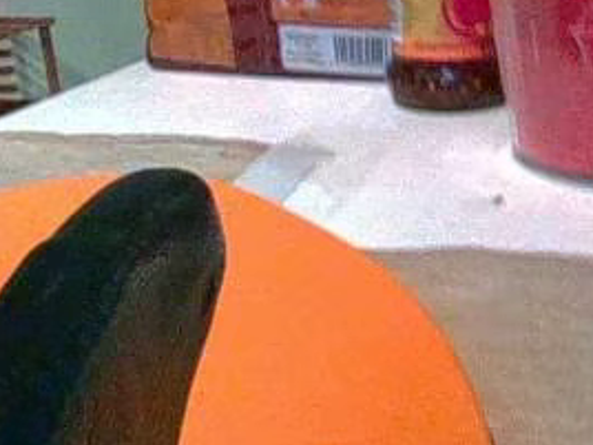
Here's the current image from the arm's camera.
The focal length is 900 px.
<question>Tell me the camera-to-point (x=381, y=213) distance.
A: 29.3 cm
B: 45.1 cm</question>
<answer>A</answer>
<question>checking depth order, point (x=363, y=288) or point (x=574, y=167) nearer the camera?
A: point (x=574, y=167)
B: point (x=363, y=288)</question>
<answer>B</answer>
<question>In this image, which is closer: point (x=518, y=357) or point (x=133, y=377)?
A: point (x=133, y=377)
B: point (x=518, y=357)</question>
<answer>A</answer>
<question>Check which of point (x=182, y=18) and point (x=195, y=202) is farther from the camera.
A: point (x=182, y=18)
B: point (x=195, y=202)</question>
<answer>A</answer>
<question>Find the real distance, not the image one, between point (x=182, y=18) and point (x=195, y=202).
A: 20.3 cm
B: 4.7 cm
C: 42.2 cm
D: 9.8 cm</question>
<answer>C</answer>
